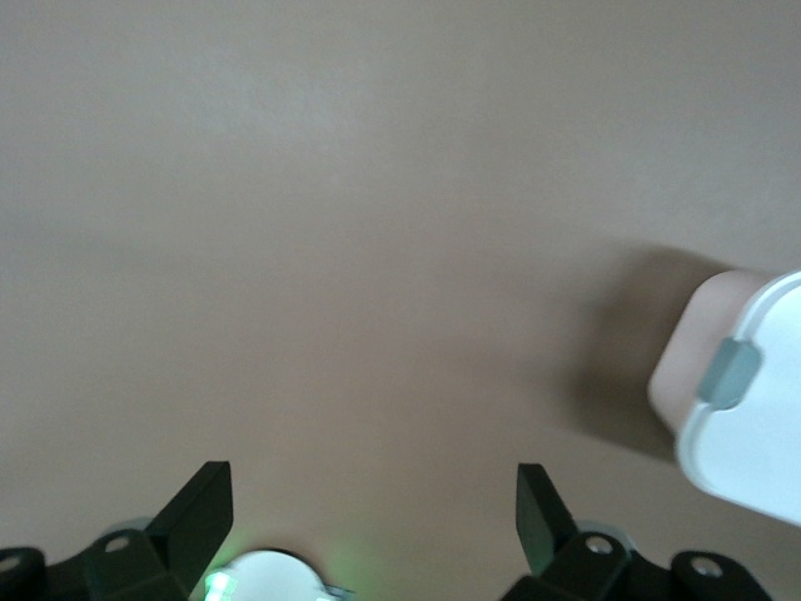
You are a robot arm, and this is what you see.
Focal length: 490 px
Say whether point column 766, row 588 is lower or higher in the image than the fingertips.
Lower
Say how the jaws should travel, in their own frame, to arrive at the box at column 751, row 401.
13.0 inches right, 2.0 inches down, 10.9 inches forward
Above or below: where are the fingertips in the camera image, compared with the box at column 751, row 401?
Below
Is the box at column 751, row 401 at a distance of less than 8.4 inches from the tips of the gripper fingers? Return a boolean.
False
